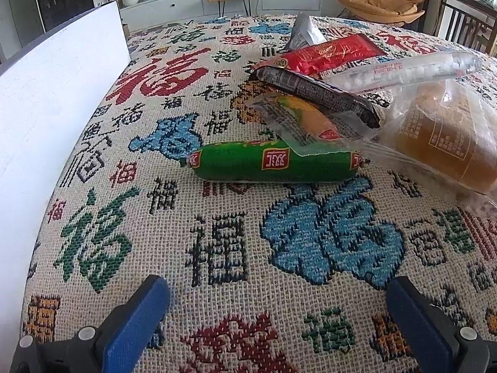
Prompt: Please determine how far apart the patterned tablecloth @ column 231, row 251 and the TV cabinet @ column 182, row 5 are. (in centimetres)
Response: 278.7cm

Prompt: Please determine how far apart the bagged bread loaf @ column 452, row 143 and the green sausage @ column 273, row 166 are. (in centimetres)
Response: 10.0cm

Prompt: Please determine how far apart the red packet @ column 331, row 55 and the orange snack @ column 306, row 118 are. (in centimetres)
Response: 10.9cm

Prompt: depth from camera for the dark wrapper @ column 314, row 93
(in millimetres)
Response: 175mm

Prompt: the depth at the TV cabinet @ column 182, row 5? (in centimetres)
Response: 184.6cm

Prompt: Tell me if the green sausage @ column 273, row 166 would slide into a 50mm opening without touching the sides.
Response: yes

